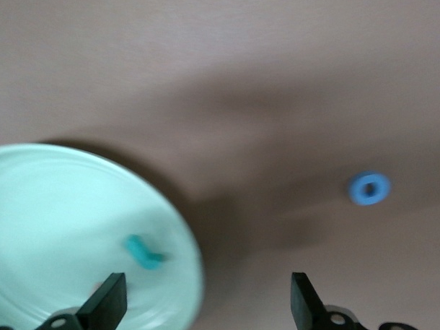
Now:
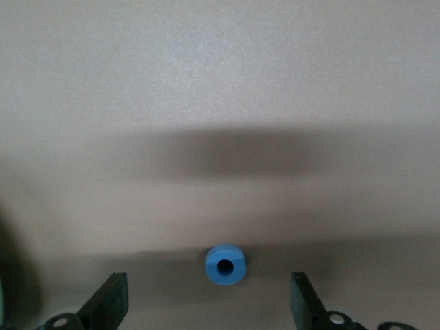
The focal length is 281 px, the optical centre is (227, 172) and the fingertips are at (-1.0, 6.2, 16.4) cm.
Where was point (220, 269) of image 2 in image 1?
[366, 191]
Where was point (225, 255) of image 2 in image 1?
[367, 180]
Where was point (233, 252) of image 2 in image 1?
[375, 175]
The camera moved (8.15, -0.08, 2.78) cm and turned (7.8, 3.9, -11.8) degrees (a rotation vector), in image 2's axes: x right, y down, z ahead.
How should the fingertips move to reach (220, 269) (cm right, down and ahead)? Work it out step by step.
In image 1: (366, 191)
Lens distortion: small
Corrected for the turn = (366, 191) rotated by (-7.8, -3.9, 11.8) degrees = (336, 255)
Shift in x = 336 - 220 = 116 px
Pixels from centre = 336 - 227 = 109 px
Depth = (focal length * move right - pixels from centre * move ahead) / shift = (281 * 8.15 - 109 * 2.78) / 116 = (2290.15 - 303.02) / 116 = 1987.13 / 116 = 17.1 cm
Right of the camera = (x - centre x) * depth / focal length = (220 - 227) * 17.1 / 281 = -0.4 cm
Down from the camera = (y - centre y) * depth / focal length = (269 - 172) * 17.1 / 281 = 5.9 cm
From the fingertips = (right, down, depth) - fingertips = (-0.4, 5.9, 17.1) - (-1.0, 6.2, 16.4) = (0.6, -0.3, 0.7) cm
Between the fingers? maybe
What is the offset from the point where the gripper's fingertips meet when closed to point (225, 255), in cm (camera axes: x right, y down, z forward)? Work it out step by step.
In image 1: (367, 180)
Lens distortion: small
Corrected for the turn = (367, 180) rotated by (-7.8, -3.9, 11.8) degrees = (338, 244)
Shift in x = 338 - 225 = 113 px
Pixels from centre = 338 - 227 = 111 px
Depth = (focal length * move right - pixels from centre * move ahead) / shift = (281 * 8.15 - 111 * 2.78) / 113 = (2290.15 - 308.58) / 113 = 1981.57 / 113 = 17.5 cm
Right of the camera = (x - centre x) * depth / focal length = (225 - 227) * 17.5 / 281 = -0.1 cm
Down from the camera = (y - centre y) * depth / focal length = (255 - 172) * 17.5 / 281 = 5.2 cm
From the fingertips = (right, down, depth) - fingertips = (-0.1, 5.2, 17.5) - (-1.0, 6.2, 16.4) = (0.9, -1.0, 1.1) cm
Between the fingers? maybe
